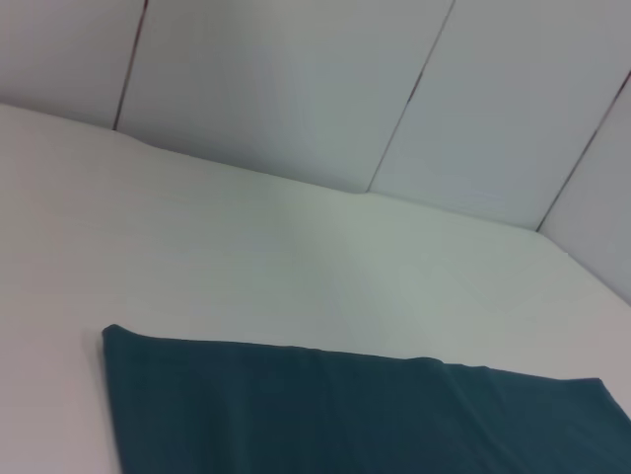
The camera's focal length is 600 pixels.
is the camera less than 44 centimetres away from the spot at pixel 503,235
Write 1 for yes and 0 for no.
0
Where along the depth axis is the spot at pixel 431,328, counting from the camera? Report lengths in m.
Somewhere near 0.647 metres.
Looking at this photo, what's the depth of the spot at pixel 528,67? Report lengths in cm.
The spot at pixel 528,67 sits about 94.0 centimetres away.
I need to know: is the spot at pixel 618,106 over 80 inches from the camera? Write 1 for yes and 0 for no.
0
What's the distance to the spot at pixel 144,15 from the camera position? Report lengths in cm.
Around 73.0 centimetres.
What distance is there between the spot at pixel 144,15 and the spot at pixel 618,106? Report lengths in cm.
The distance is about 78.4 centimetres.
